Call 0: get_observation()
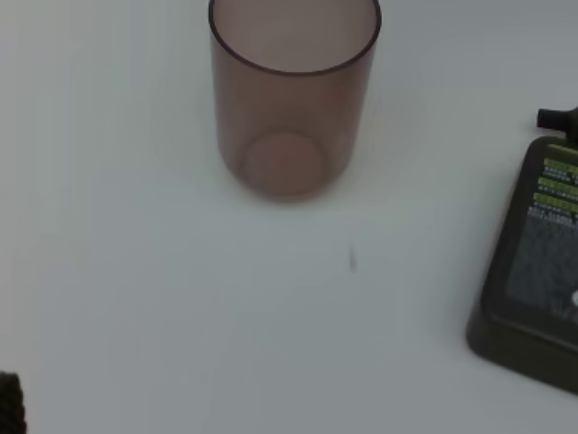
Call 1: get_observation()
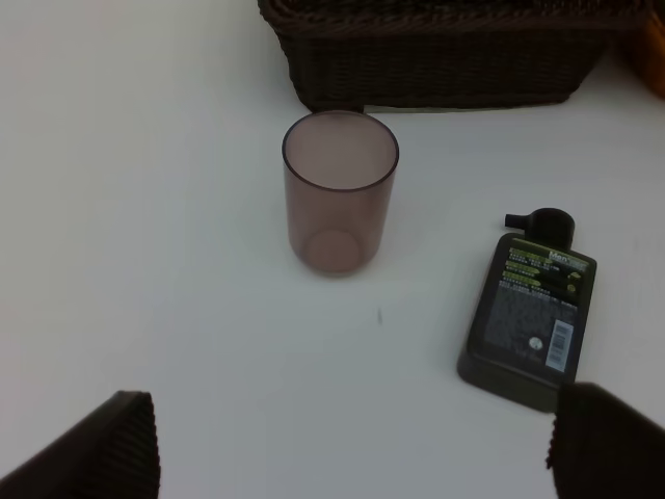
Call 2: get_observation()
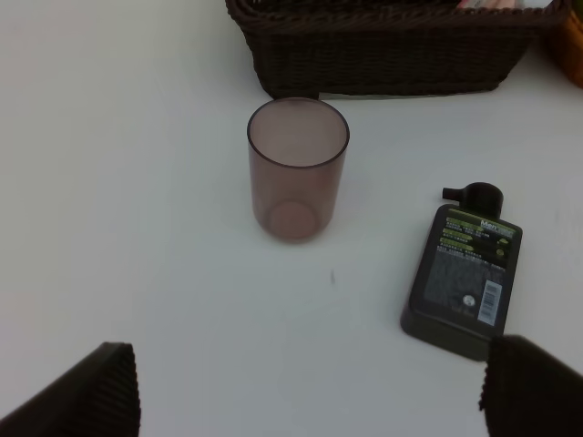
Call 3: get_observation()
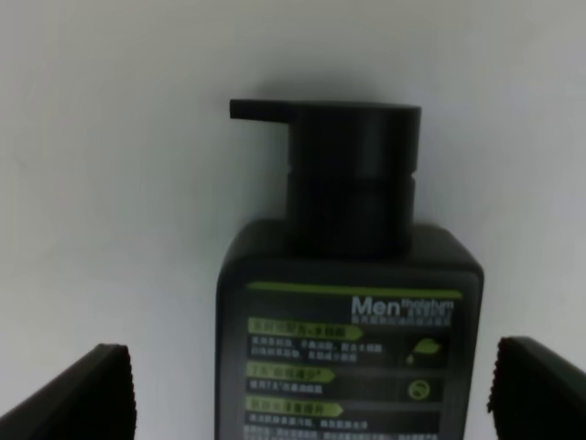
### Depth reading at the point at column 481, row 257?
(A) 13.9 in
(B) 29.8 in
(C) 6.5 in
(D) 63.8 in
C

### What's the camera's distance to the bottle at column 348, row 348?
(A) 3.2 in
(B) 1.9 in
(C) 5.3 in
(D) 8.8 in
C

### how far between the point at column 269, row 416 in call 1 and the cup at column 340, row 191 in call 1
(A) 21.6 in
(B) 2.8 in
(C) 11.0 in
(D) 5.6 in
D

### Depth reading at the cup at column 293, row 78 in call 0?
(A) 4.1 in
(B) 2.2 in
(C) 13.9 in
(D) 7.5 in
C

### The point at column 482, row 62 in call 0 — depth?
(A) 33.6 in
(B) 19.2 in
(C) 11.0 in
B

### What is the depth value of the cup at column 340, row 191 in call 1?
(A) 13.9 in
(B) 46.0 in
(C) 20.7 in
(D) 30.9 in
A

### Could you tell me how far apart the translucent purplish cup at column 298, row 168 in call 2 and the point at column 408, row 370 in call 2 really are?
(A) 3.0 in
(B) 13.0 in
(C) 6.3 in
C

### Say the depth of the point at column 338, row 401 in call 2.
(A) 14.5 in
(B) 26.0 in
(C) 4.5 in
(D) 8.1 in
A

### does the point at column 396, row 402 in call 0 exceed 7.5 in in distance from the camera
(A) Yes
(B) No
A

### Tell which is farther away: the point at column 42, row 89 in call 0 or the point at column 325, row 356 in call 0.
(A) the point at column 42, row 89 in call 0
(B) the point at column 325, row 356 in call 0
A

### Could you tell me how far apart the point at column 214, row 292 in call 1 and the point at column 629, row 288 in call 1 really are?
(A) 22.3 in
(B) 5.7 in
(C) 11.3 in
C

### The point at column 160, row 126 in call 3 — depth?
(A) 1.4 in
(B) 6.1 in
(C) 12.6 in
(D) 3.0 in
B

